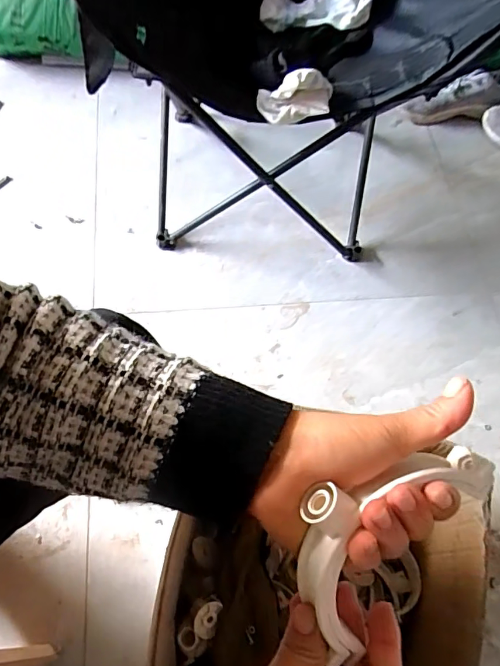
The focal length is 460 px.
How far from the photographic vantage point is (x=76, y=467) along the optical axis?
0.829ft

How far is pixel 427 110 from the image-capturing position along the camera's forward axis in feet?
4.23

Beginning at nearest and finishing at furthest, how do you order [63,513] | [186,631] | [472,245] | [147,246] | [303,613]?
[303,613] → [186,631] → [63,513] → [147,246] → [472,245]

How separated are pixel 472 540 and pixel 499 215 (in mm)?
852

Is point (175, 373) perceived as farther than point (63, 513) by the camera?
No

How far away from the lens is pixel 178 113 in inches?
45.58

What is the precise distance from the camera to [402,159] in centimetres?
121.8

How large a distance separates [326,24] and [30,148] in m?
0.67

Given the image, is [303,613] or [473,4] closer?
[303,613]

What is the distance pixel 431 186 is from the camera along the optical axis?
1.17 meters

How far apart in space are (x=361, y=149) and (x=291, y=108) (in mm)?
509

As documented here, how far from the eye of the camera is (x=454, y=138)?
1.29 m

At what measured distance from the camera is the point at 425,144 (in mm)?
1258

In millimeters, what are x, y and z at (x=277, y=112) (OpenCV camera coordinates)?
(32, -313, 715)

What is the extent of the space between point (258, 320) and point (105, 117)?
655mm

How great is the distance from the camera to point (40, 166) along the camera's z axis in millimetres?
1029

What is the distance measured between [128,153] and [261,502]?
1.07m

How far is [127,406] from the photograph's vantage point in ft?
0.79

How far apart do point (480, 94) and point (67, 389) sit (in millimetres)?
1387

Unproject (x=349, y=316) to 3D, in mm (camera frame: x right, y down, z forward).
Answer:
(193, -25, 963)

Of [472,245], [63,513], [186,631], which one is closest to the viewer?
[186,631]

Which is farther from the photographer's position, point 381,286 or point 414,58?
point 381,286

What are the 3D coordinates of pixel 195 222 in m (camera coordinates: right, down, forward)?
(-0.123, -0.221, 0.977)
